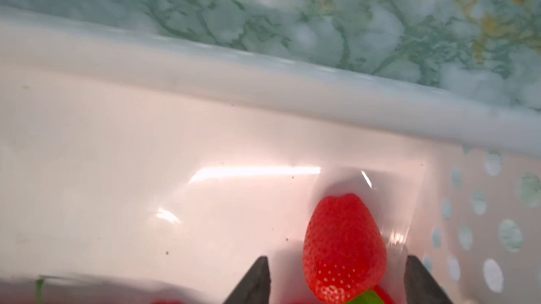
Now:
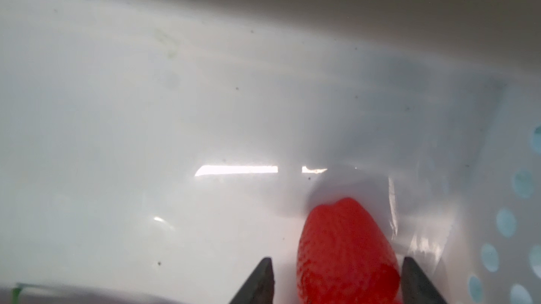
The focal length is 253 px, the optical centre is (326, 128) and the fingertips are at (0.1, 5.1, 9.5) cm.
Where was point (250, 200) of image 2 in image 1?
[247, 197]
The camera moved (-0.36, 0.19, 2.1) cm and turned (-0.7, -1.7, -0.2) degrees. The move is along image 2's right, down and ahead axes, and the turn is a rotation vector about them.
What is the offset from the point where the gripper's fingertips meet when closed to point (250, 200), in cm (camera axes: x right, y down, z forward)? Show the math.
In image 1: (247, 197)
Lens distortion: small
Without the rotation = (247, 197) rotated by (0.7, 1.7, 0.2) degrees = (255, 193)
Disparity in y = 193 - 200 = -7 px, too small to triangulate
Depth ≈ 10.6 cm
Right of the camera ≈ -3.2 cm
Down from the camera ≈ 2.8 cm
From the fingertips = (right, down, depth) - fingertips = (-3.2, 2.8, 10.6) - (0.1, 5.1, 9.5) = (-3.3, -2.3, 1.1) cm
If I closed now, would that point be between the fingertips? no
